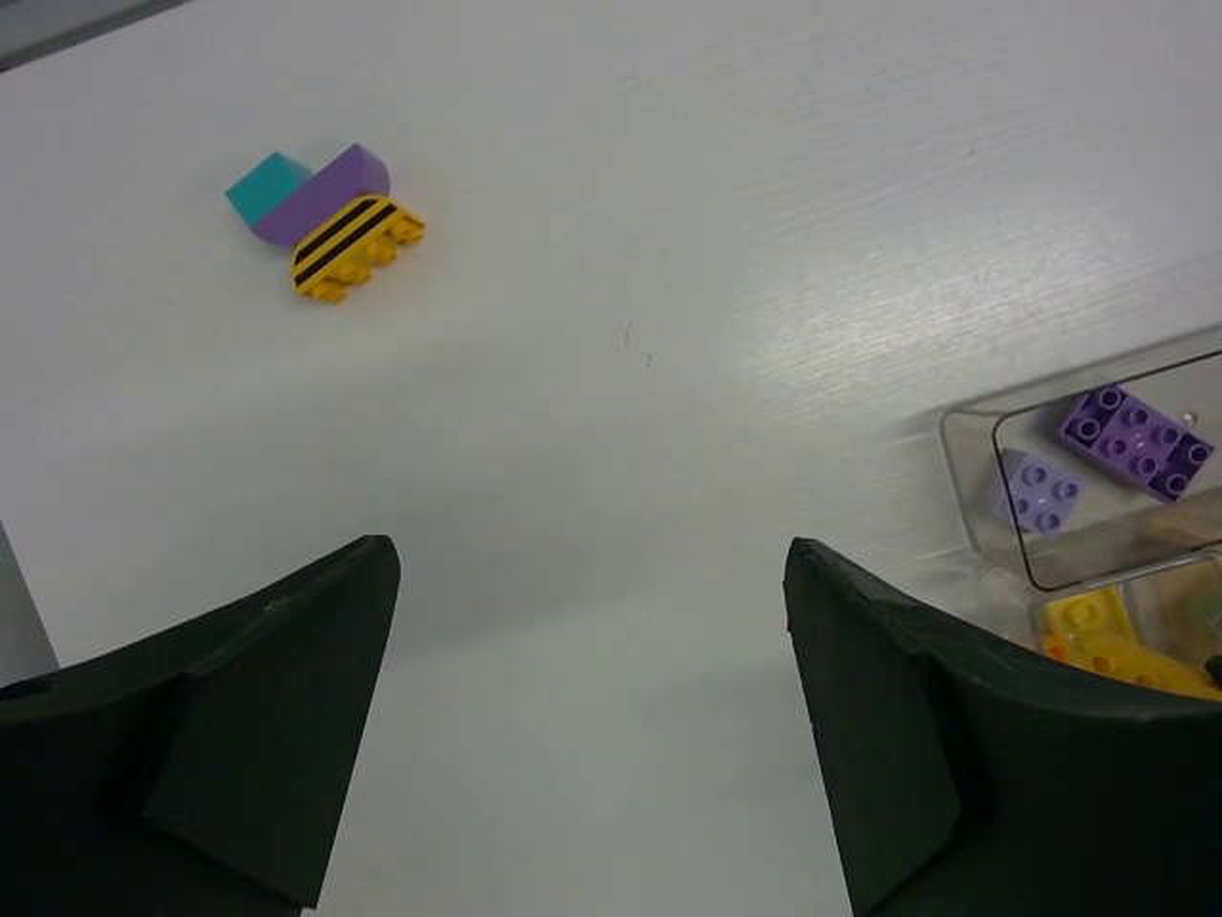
> From the camera's view, is it untrue that the lilac brick seen at (1045, 491) is not to the left of the curved purple brick seen at (354, 172)?
No
> After a left-right mirror of this image, would the teal brick seen at (277, 176) sit in the right or left half?
Right
> If you flipped this picture across its horizontal axis, on which side of the teal brick seen at (277, 176) would the lilac brick seen at (1045, 491) be: right or left?
Right
> If this image loads line by line from the top down, which of the teal brick seen at (277, 176) or the lilac brick seen at (1045, 491) appears on screen first?
The teal brick
